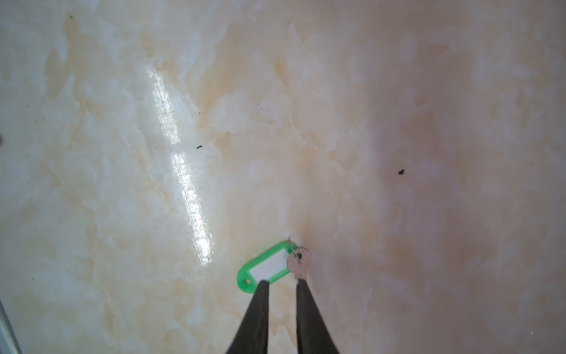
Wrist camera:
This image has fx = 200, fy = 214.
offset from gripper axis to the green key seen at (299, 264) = right: 14 mm, then down: 28 mm
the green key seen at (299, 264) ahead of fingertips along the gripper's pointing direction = 39 mm
